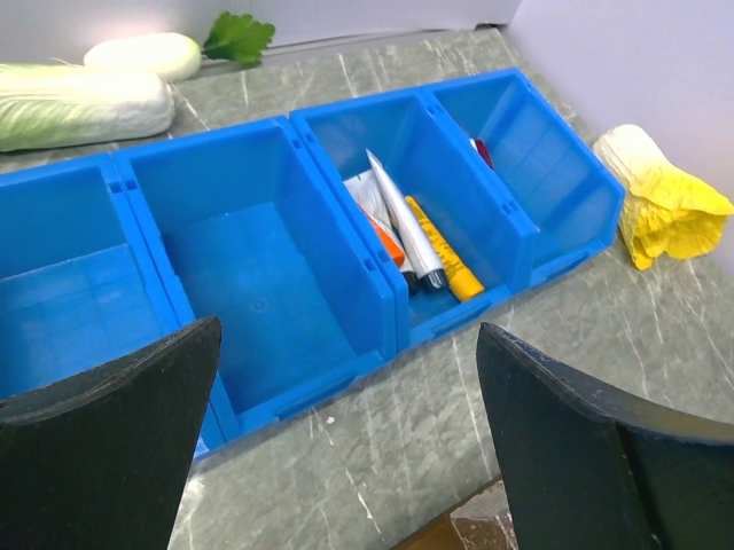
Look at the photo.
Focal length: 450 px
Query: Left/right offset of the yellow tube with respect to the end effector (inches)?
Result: Right: 4.3 inches
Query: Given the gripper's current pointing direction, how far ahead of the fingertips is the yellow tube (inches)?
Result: 8.5 inches
